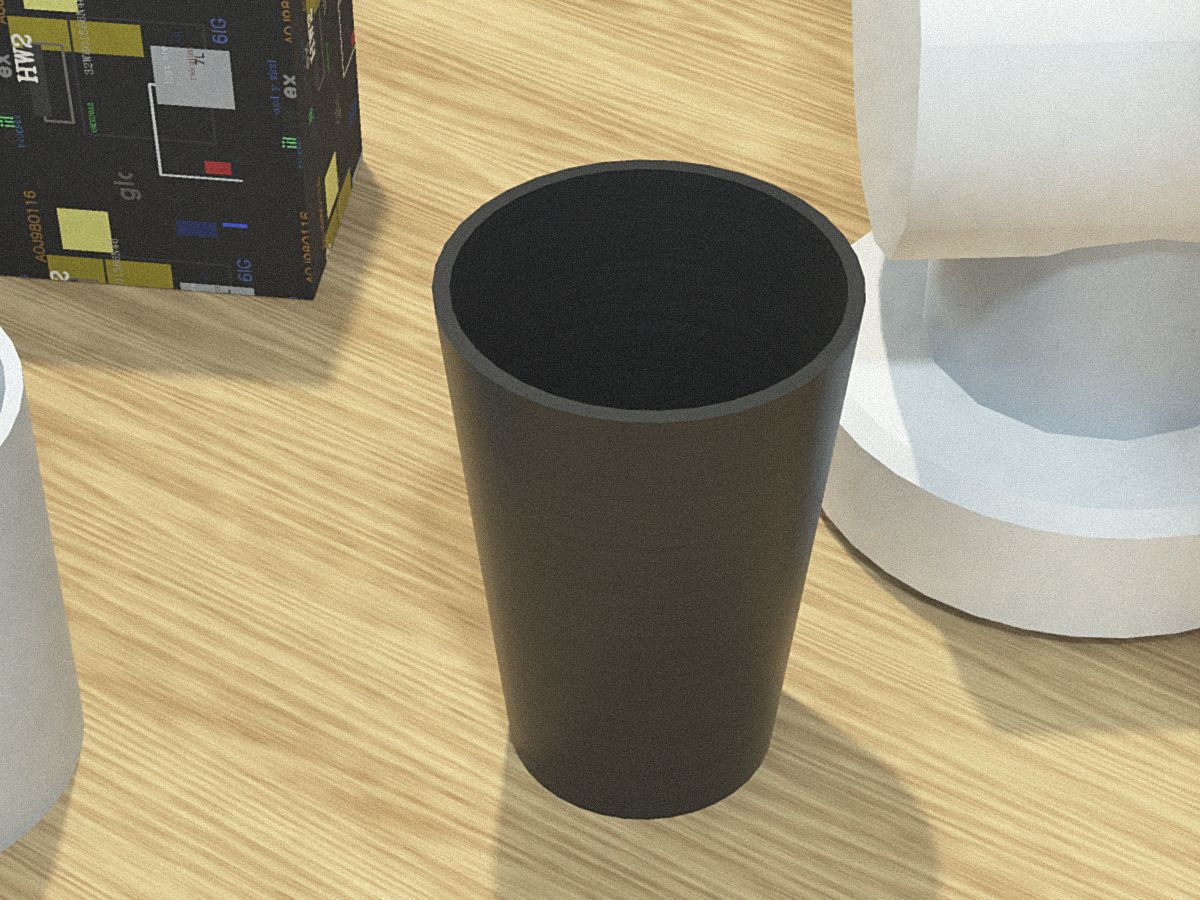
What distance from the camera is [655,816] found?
504 mm

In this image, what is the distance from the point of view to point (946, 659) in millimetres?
537

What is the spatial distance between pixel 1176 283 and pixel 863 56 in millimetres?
79

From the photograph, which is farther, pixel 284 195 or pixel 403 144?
pixel 403 144

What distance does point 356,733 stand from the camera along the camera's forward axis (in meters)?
0.521

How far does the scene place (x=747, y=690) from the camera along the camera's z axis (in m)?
0.487

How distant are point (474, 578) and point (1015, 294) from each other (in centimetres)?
12.6

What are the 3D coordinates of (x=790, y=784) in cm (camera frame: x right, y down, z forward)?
(3.7, 6.4, 51.1)

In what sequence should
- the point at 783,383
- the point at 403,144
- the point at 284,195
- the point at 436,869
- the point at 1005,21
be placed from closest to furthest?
the point at 783,383
the point at 1005,21
the point at 436,869
the point at 284,195
the point at 403,144

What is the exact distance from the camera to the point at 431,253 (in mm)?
640

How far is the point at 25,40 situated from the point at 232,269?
0.072 meters

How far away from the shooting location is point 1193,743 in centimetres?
51.9

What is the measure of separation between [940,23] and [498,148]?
0.226 m

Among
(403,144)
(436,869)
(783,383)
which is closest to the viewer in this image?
(783,383)

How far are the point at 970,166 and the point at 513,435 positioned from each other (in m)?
0.101

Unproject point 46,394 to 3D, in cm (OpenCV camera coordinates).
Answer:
(-12.4, -1.2, 59.9)

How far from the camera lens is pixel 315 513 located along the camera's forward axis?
1.868ft

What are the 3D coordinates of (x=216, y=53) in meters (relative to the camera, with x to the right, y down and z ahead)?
(-0.084, -0.087, 0.583)

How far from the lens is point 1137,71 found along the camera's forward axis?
0.468 meters

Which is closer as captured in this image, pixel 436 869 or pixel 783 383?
pixel 783 383

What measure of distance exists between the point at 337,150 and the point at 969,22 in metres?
0.215

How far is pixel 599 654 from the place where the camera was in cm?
47.0
